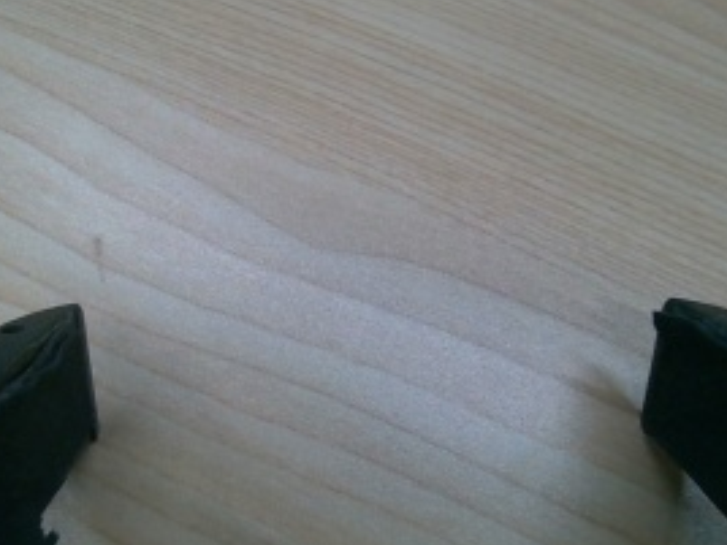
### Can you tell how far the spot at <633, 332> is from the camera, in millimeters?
The spot at <633, 332> sits about 115 mm away.

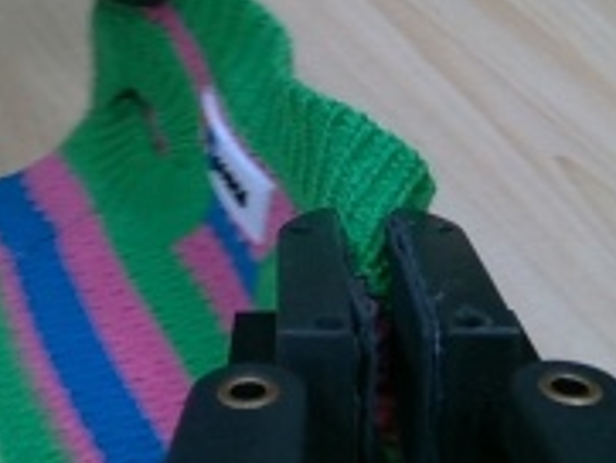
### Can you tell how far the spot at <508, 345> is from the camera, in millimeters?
The spot at <508, 345> sits about 75 mm away.

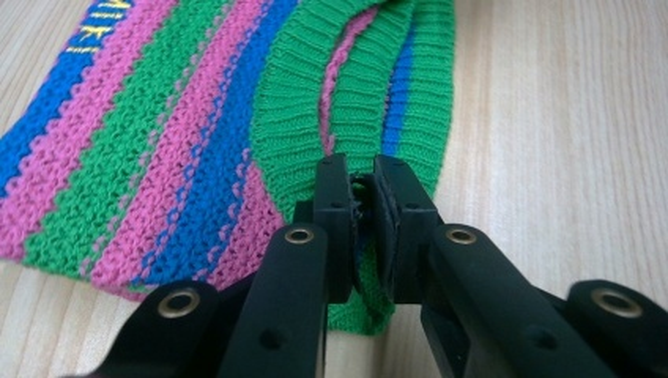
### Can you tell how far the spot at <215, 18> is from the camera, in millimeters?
The spot at <215, 18> sits about 139 mm away.

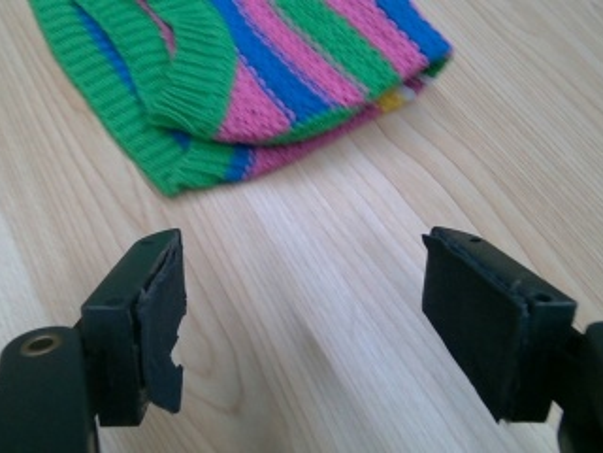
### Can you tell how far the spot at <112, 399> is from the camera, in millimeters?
The spot at <112, 399> sits about 66 mm away.

